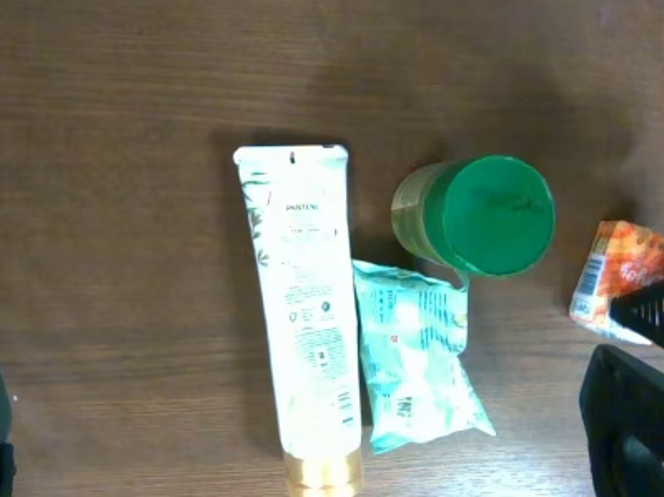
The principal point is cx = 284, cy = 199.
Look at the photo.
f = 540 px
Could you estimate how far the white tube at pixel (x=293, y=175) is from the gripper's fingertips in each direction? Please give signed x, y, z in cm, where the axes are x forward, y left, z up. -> 24.5, -0.8, 4.9
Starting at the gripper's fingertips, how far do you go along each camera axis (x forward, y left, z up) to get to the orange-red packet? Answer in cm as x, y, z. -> 27.3, -24.3, -0.6
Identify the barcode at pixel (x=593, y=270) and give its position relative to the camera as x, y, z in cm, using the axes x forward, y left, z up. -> 37.9, -21.9, -5.0
